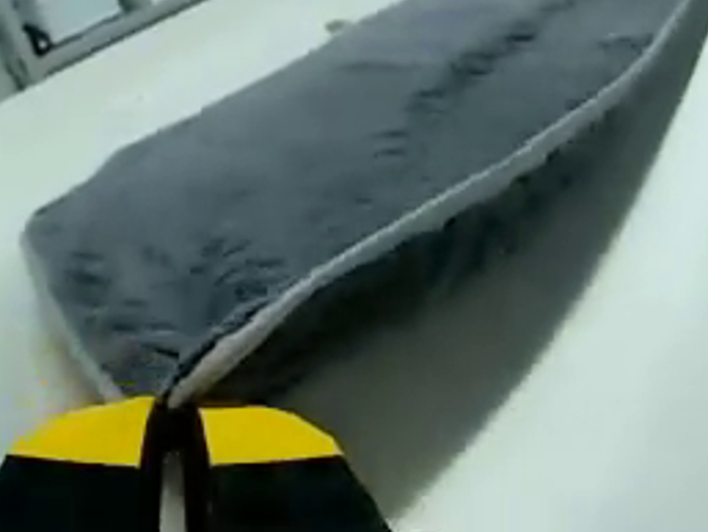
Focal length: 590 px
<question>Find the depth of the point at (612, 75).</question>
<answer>The range from the camera to the point at (612, 75) is 10.0 inches.</answer>
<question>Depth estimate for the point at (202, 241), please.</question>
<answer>The point at (202, 241) lies at roughly 9.9 inches from the camera.</answer>
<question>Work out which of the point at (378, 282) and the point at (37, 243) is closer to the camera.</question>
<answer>Of the point at (378, 282) and the point at (37, 243), the shallower in depth is the point at (378, 282).</answer>
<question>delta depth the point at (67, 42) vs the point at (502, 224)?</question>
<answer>The depth of the point at (67, 42) minus the depth of the point at (502, 224) comes out to 73.7 inches.</answer>
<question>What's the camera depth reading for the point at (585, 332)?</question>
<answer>From the lens, the point at (585, 332) is about 6.3 inches away.</answer>
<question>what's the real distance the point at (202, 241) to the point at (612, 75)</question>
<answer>distance from the point at (202, 241) to the point at (612, 75) is roughly 8.2 inches</answer>
